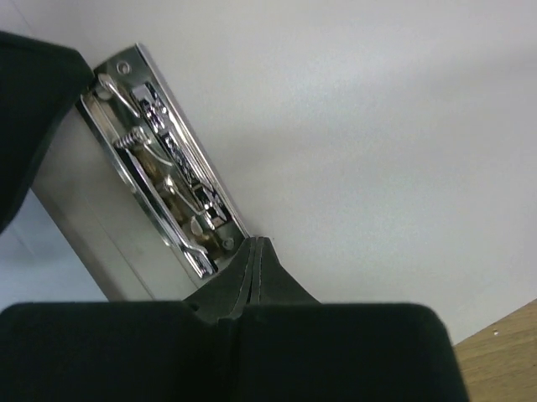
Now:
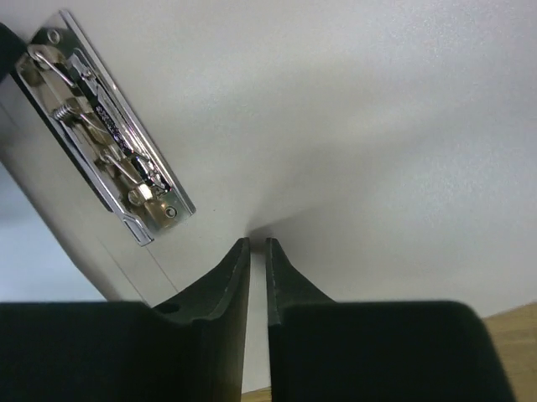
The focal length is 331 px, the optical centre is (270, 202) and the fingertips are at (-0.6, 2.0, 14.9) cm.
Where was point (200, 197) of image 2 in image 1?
[261, 226]
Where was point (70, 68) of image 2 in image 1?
[140, 99]
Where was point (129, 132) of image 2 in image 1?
[197, 163]
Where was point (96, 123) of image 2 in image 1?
[161, 153]
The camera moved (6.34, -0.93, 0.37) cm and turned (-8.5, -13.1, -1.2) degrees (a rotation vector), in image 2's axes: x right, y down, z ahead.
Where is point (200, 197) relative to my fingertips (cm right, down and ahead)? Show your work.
In image 1: (261, 226)
Lens distortion: small
Without the rotation = (261, 226) rotated by (8.5, 13.1, 1.2) degrees = (338, 177)
Shift in x = 338 - 200 = 138 px
Pixels from centre = 338 - 270 = 68 px
Depth = (focal length × move right - pixels from centre × move ahead) / shift = (331 × 6.34 - 68 × 0.37) / 138 = (2098.54 - 25.16) / 138 = 2073.38 / 138 = 15.0 cm
Right of the camera = (x - centre x) × depth / focal length = (200 - 270) × 15.0 / 331 = -3.2 cm
Down from the camera = (y - centre y) × depth / focal length = (197 - 202) × 15.0 / 331 = -0.2 cm
Offset = (right, down, depth) - fingertips = (-3.2, -0.2, 15.0) - (-0.6, 2.0, 14.9) = (-2.6, -2.2, 0.1) cm
Between the fingers? no
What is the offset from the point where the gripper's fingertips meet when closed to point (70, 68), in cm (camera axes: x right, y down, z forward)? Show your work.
In image 1: (140, 99)
Lens distortion: small
Without the rotation = (140, 99) rotated by (8.5, 13.1, 1.2) degrees = (219, 48)
Shift in x = 219 - 70 = 149 px
Pixels from centre = 219 - 270 = -51 px
Depth = (focal length × move right - pixels from centre × move ahead) / shift = (331 × 6.34 - (-51) × 0.37) / 149 = (2098.54 - (-18.87)) / 149 = 2117.41 / 149 = 14.2 cm
Right of the camera ≈ -8.7 cm
Down from the camera ≈ -5.9 cm
Offset = (right, down, depth) - fingertips = (-8.7, -5.9, 14.2) - (-0.6, 2.0, 14.9) = (-8.1, -7.9, -0.7) cm
Between the fingers? no
